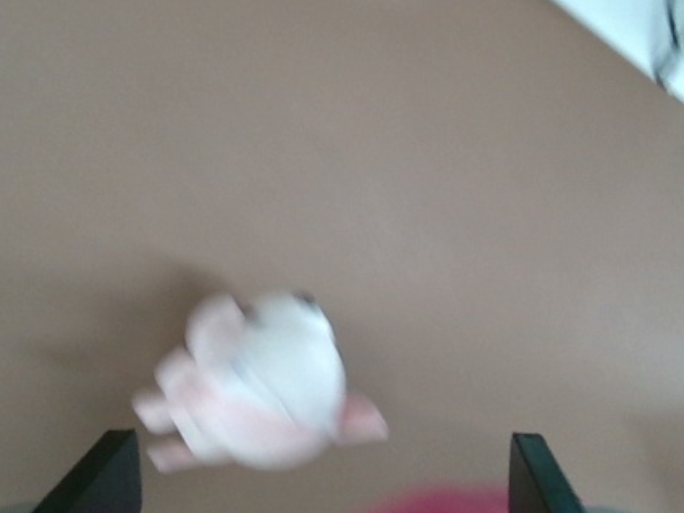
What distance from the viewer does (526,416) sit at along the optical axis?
691mm

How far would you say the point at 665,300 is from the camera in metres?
0.756

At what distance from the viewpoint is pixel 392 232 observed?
58.9cm

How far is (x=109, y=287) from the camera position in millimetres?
497

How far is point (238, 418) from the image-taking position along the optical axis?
384mm

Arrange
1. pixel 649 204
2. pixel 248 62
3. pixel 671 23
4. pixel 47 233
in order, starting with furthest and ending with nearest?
pixel 649 204, pixel 671 23, pixel 248 62, pixel 47 233

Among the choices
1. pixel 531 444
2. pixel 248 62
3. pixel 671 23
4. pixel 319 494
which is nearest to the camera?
pixel 531 444

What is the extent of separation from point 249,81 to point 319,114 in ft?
0.217

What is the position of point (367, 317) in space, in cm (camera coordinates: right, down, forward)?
(2.5, 5.7, 59.3)

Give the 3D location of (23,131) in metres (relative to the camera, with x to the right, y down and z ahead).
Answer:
(-0.231, -0.091, 0.457)

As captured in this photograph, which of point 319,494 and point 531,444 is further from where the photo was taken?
point 319,494

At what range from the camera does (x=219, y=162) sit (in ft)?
1.691

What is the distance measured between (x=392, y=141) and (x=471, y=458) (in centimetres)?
34.6

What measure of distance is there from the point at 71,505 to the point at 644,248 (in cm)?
73.3

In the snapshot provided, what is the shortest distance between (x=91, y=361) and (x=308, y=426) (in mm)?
205

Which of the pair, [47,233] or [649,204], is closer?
[47,233]

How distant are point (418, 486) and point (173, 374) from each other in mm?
292

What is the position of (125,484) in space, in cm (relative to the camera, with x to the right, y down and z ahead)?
(-5.0, 5.3, 14.8)

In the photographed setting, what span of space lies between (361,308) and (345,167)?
0.132m

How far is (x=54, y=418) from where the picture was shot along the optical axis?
49.6cm

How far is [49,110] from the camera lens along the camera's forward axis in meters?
0.461

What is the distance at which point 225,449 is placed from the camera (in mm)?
401

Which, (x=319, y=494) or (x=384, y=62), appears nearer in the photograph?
(x=384, y=62)
